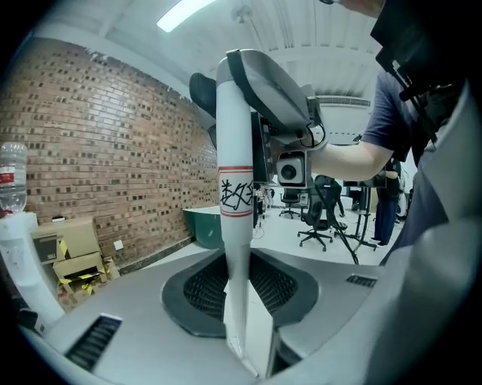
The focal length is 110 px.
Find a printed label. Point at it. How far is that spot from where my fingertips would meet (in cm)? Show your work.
Where the fingertips would meet: at (244, 239), depth ≈ 11.0 cm
Printed label: at (235, 180), depth ≈ 7.3 cm
Forward = object depth − fingertip depth = 7.3 − 11.0 = -3.7 cm
Right of the fingertips ≈ -0.9 cm
Down from the fingertips ≈ -5.8 cm
Total distance = √(forward² + right² + down²) = √((-3.7)² + (-0.9)² + (-5.8)²) = 6.9 cm
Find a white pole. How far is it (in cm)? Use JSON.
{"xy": [235, 162], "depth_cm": 7.1}
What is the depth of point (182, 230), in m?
1.611
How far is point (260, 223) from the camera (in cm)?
270.0
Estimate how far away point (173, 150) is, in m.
1.451
